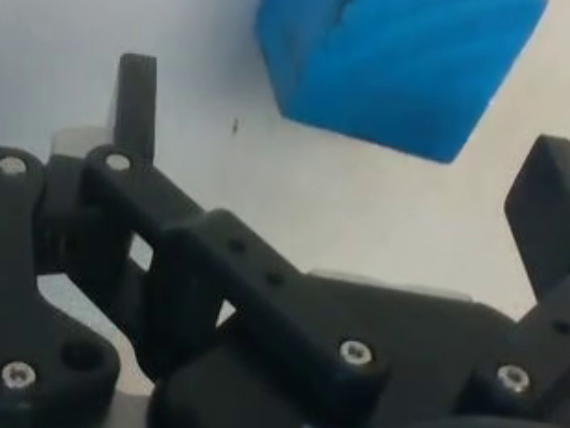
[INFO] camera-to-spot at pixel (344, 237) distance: 36.9 cm
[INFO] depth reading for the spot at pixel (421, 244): 37.6 cm
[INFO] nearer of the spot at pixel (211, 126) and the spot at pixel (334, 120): The spot at pixel (334, 120)
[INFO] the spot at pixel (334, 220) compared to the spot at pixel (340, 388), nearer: The spot at pixel (340, 388)
